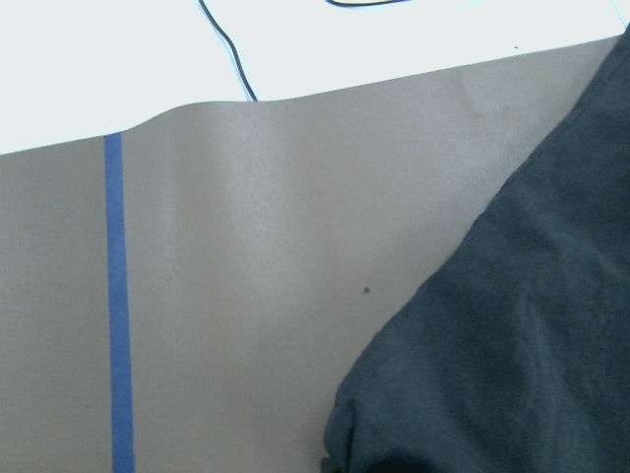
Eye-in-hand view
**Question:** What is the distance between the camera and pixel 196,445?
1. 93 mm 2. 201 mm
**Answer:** 2.

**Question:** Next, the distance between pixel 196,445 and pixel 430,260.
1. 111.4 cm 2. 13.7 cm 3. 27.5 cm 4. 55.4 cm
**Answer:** 2.

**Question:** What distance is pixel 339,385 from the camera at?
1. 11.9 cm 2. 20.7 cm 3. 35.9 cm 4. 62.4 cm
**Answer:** 2.

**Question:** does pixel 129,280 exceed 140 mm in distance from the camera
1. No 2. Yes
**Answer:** 2.

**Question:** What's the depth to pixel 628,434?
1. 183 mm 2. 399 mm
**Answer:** 1.

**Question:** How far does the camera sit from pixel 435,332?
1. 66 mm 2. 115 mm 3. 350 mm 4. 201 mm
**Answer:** 4.

